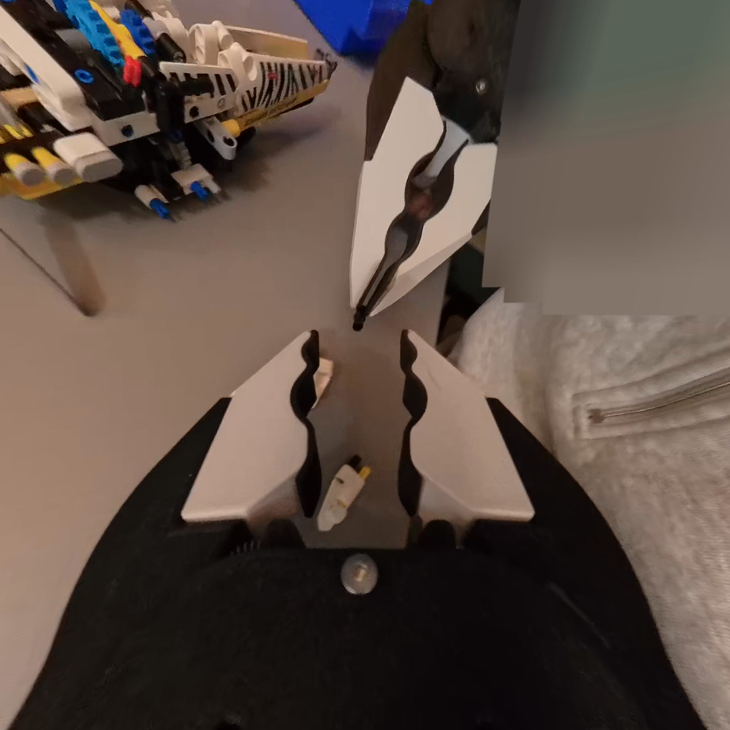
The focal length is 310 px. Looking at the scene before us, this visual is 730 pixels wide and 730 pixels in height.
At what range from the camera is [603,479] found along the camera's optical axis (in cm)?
13.4

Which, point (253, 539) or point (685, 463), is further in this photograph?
point (685, 463)

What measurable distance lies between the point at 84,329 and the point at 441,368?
0.15m

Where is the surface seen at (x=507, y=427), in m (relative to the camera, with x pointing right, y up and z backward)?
(0.039, -0.017, -0.084)

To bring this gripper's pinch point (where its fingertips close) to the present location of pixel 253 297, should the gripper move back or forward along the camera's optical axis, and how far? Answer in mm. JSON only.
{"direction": "forward", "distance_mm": 20}

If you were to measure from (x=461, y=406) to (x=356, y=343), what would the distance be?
0.12 m

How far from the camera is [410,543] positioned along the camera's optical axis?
0.563 ft

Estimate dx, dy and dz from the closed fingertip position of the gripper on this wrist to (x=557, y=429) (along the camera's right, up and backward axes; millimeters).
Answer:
(103, -49, -12)

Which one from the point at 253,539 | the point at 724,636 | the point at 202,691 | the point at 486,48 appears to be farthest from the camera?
the point at 486,48

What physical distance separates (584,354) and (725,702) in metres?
0.13

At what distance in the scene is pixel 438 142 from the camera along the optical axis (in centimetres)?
14.1

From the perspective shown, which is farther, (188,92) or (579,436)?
(579,436)

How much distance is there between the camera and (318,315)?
0.626 feet

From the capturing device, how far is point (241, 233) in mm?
183

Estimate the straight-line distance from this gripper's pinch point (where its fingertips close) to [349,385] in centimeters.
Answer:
4.4

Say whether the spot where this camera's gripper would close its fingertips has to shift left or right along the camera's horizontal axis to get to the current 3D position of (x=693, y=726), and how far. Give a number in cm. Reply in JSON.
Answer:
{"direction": "right", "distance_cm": 4.2}

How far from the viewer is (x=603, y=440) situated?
14.1 cm

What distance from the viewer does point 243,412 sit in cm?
8.8

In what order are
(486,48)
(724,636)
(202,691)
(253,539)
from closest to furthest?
1. (202,691)
2. (253,539)
3. (724,636)
4. (486,48)

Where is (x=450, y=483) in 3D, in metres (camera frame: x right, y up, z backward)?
(0.019, -0.027, -0.069)

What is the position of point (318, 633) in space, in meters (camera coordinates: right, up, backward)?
(-0.007, -0.038, -0.044)

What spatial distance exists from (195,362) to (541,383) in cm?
19.7

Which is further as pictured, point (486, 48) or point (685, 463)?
point (486, 48)

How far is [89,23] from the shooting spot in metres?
0.10

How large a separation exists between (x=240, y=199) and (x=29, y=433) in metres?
0.16

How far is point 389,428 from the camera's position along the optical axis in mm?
190

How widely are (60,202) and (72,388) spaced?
8.9 cm
